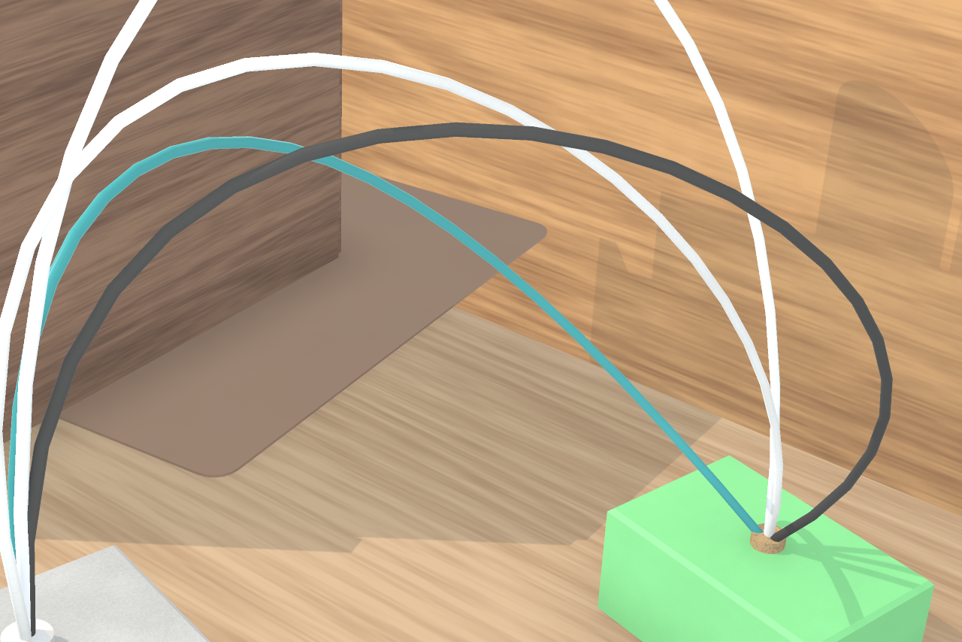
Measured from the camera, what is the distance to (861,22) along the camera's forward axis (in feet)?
3.77

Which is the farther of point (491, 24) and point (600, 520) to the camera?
point (491, 24)

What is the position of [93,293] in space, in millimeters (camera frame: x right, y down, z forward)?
(-198, -14, 863)

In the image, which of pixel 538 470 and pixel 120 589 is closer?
pixel 120 589

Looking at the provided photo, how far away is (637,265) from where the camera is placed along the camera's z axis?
134.6 centimetres

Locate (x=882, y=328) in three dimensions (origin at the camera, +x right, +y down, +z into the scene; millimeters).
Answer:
(292, 5, 1227)

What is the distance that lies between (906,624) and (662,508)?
111mm

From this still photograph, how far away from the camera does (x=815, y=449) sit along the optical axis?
4.279ft

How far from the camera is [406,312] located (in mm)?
979

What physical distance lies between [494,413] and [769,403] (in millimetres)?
269

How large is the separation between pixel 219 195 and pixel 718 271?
0.90m

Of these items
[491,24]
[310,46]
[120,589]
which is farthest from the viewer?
[491,24]

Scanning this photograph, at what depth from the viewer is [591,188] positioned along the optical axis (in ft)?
4.42

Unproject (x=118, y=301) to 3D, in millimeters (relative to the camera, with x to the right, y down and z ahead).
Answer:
(-189, -10, 880)

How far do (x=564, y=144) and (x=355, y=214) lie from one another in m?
0.64

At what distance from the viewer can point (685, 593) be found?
698mm

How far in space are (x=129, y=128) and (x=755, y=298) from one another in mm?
590

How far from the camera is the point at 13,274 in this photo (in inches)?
16.27

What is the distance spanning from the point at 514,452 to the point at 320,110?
0.808 feet

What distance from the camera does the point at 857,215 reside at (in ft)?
3.96

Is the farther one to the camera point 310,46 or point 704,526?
point 310,46

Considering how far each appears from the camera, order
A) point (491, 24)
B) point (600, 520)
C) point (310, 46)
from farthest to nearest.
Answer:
point (491, 24) → point (310, 46) → point (600, 520)

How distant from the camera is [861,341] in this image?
124.2 cm
